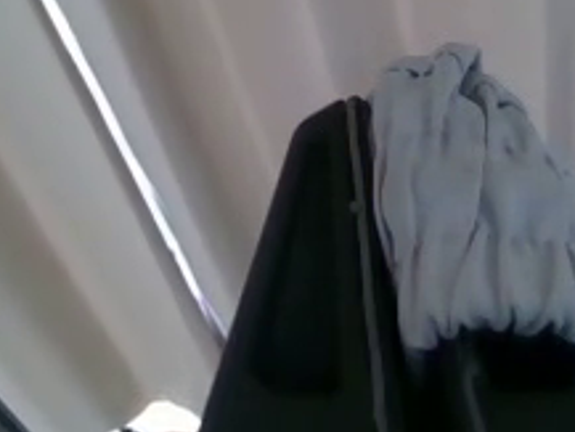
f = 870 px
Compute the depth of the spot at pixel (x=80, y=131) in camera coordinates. The depth of the spot at pixel (x=80, y=131) is 74.5 centimeters.
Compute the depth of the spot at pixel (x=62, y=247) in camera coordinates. The depth of the spot at pixel (x=62, y=247) is 92.6 centimeters.
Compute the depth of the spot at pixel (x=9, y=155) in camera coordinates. The depth of the spot at pixel (x=9, y=155) is 81.4 centimeters.
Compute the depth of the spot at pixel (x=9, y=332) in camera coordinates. The depth of the spot at pixel (x=9, y=332) is 94.4 centimeters.
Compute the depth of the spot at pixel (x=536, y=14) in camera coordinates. The depth of the spot at pixel (x=536, y=14) is 75.3 centimeters.
